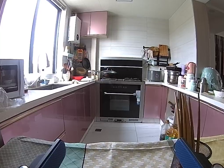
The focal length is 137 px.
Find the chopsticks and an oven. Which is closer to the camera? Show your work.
Chopsticks: at (185, 117), depth ≈ 28.9 cm
Oven: at (121, 101), depth ≈ 246.7 cm
Compare the depths: 28.9 < 246.7
Closer: chopsticks
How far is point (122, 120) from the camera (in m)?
2.54
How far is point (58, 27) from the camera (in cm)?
201.0
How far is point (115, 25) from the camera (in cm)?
265.2
